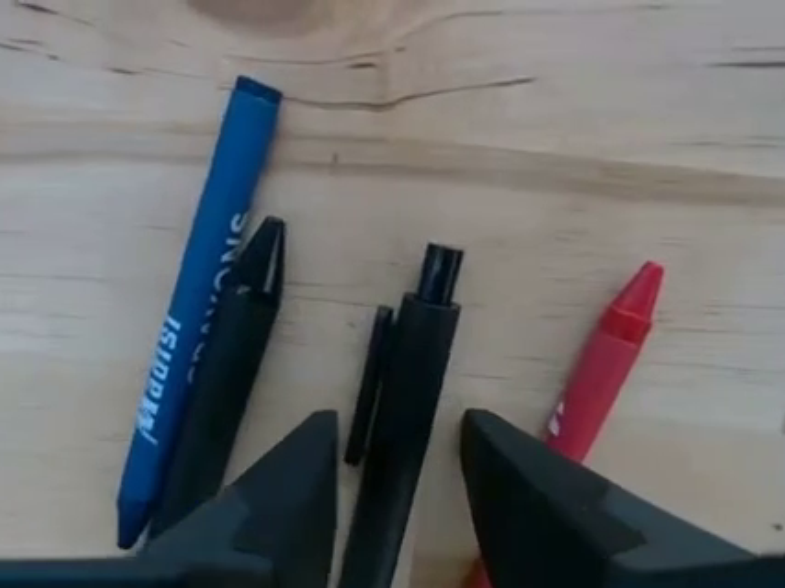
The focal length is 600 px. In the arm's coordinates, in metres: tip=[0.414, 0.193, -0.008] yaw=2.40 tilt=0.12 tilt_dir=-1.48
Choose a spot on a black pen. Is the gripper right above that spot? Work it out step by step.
Black pen: pixel (401, 441)
Where the gripper would land: (409, 434)
Gap right in the picture ≈ -0.002 m
Gap up in the picture ≈ 0.002 m
Picture right, in the arm's axes = (cos(yaw), sin(yaw)) = (cos(2.40), sin(2.40)) = (-0.737, 0.675)
Picture up, in the arm's axes = (-sin(yaw), cos(yaw)) = (-0.675, -0.737)
Move = gap right · picture right + gap up · picture up = -0.002 · (-0.737, 0.675) + 0.002 · (-0.675, -0.737) = (0.000, -0.003) m
New position = tip + move = (0.414, 0.193) + (0.000, -0.003) = (0.414, 0.190) m
Length of the move = √(0.000² + (-0.003)²) = 0.003 m
Lined up (within 0.02 m)? 0.003 < 0.02, so yes
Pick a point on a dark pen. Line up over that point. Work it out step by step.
Dark pen: pixel (232, 368)
Where the gripper would land: (409, 434)
Gap right in the picture ≈ -0.030 m
Gap up in the picture ≈ 0.015 m
Picture right, in the arm's axes = (cos(yaw), sin(yaw)) = (cos(2.40), sin(2.40)) = (-0.737, 0.675)
Picture up, in the arm's axes = (-sin(yaw), cos(yaw)) = (-0.675, -0.737)
Move = gap right · picture right + gap up · picture up = -0.030 · (-0.737, 0.675) + 0.015 · (-0.675, -0.737) = (0.012, -0.031) m
New position = tip + move = (0.414, 0.193) + (0.012, -0.031) = (0.426, 0.162) m
Length of the move = √(0.012² + (-0.031)²) = 0.033 m
Lined up already (within 0.02 m)? 0.033 ≥ 0.02, so no
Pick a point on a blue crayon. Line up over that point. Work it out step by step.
Blue crayon: pixel (175, 353)
Where the gripper would land: (409, 434)
Gap right in the picture ≈ -0.040 m
Gap up in the picture ≈ 0.018 m
Picture right, in the arm's axes = (cos(yaw), sin(yaw)) = (cos(2.40), sin(2.40)) = (-0.737, 0.675)
Picture up, in the arm's axes = (-sin(yaw), cos(yaw)) = (-0.675, -0.737)
Move = gap right · picture right + gap up · picture up = -0.040 · (-0.737, 0.675) + 0.018 · (-0.675, -0.737) = (0.017, -0.040) m
New position = tip + move = (0.414, 0.193) + (0.017, -0.040) = (0.431, 0.153) m
Length of the move = √(0.017² + (-0.040)²) = 0.043 m
Lined up already (within 0.02 m)? 0.043 ≥ 0.02, so no
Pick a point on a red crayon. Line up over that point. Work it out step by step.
Red crayon: pixel (581, 432)
Where the gripper would land: (409, 434)
Gap right in the picture ≈ 0.029 m
Gap up in the picture ≈ 0.004 m
Picture right, in the arm's axes = (cos(yaw), sin(yaw)) = (cos(2.40), sin(2.40)) = (-0.737, 0.675)
Picture up, in the arm's axes = (-sin(yaw), cos(yaw)) = (-0.675, -0.737)
Move = gap right · picture right + gap up · picture up = 0.029 · (-0.737, 0.675) + 0.004 · (-0.675, -0.737) = (-0.024, 0.017) m
New position = tip + move = (0.414, 0.193) + (-0.024, 0.017) = (0.390, 0.210) m
Length of the move = √((-0.024)² + 0.017²) = 0.029 m
Lined up already (within 0.02 m)? 0.029 ≥ 0.02, so no
